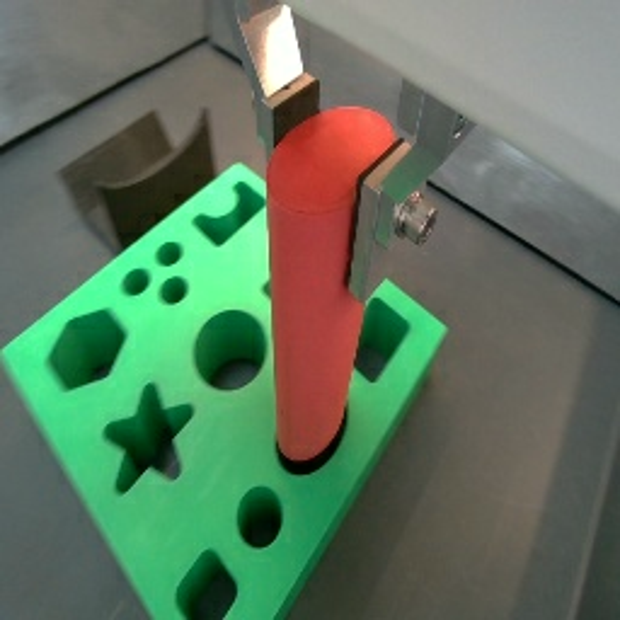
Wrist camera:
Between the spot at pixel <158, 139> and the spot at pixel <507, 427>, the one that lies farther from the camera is the spot at pixel <158, 139>.
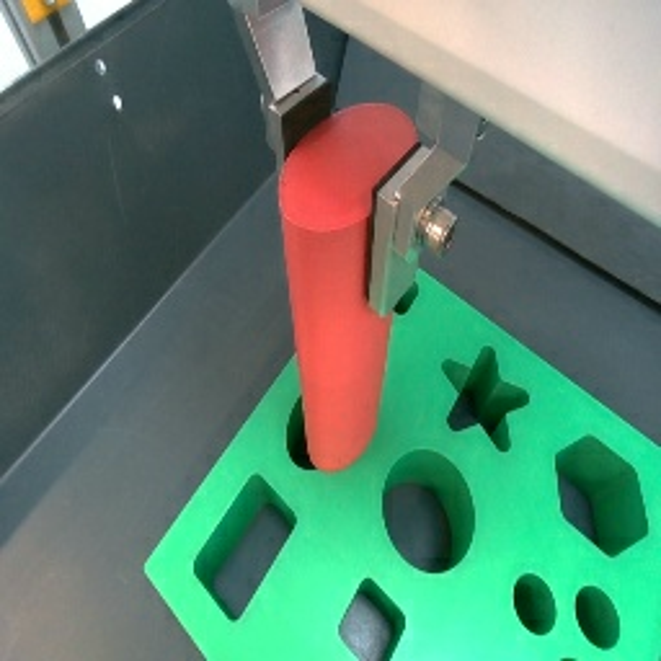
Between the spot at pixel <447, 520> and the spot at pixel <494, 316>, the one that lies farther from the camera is the spot at pixel <494, 316>.
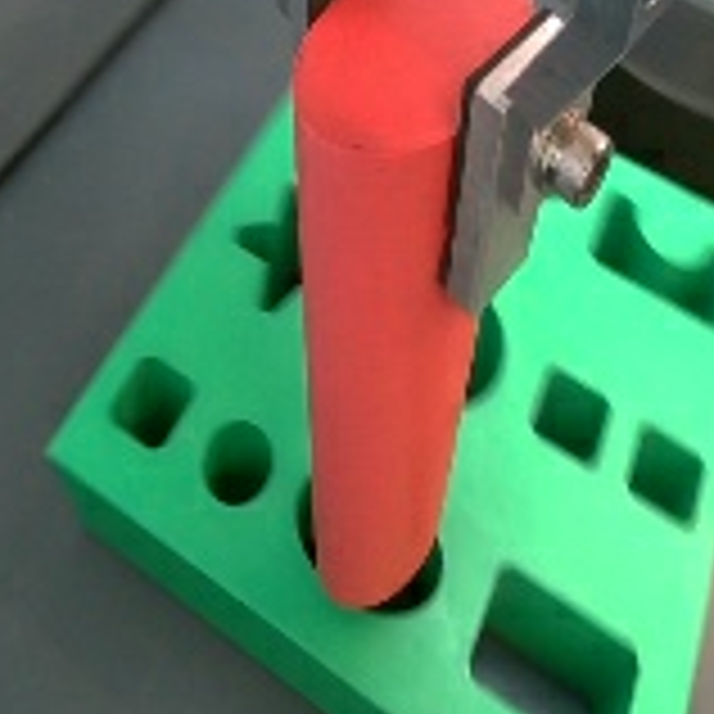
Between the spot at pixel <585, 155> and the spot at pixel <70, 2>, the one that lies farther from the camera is the spot at pixel <70, 2>.
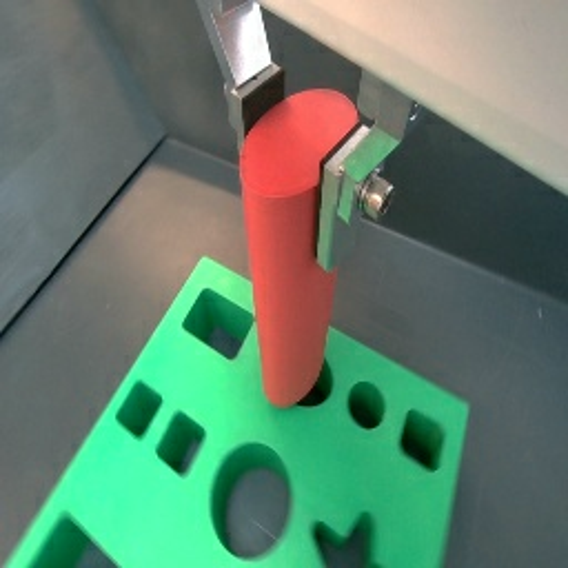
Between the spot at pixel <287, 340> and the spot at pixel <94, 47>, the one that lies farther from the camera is the spot at pixel <94, 47>.
